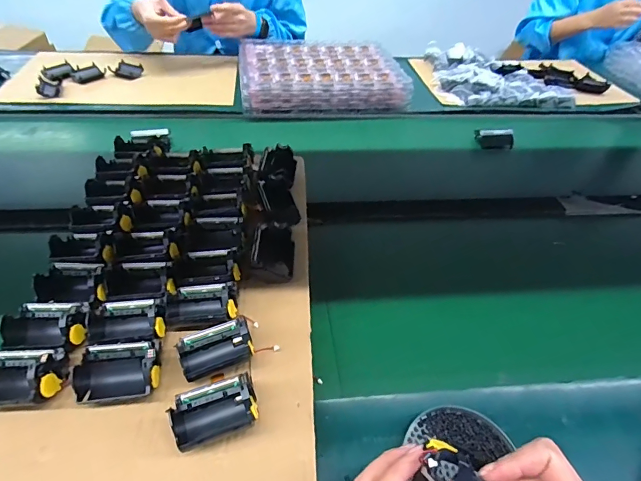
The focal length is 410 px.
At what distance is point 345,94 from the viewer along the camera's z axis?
2.895ft

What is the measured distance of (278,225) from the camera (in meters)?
0.506

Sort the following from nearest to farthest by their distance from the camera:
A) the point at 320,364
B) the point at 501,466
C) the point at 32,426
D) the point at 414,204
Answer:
the point at 501,466
the point at 32,426
the point at 320,364
the point at 414,204

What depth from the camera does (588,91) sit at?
1.069 m

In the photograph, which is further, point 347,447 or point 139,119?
point 139,119

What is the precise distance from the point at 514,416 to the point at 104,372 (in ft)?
1.382

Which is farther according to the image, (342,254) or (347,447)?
(342,254)

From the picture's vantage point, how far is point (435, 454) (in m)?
0.294

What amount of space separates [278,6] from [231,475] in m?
1.165

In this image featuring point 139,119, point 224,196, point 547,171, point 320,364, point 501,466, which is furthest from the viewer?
point 547,171

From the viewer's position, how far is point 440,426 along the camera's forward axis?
1.366 feet

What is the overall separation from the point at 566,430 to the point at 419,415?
0.163 m

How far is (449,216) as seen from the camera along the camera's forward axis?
720 millimetres

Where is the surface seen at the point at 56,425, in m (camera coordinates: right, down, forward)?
(-0.230, 0.161, 0.346)

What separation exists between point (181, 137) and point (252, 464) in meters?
0.707

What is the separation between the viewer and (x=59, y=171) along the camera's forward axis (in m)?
0.756

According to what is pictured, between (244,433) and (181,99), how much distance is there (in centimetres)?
85.4

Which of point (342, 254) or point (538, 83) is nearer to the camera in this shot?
point (342, 254)

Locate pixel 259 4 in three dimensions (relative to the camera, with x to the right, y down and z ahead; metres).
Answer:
(-0.166, -0.639, 1.124)

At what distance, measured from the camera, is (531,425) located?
17.27 inches

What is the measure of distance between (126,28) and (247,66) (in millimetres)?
328

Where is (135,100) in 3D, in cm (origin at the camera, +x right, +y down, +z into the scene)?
(-42.1, -31.9, 92.8)

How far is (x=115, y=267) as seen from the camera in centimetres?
46.1
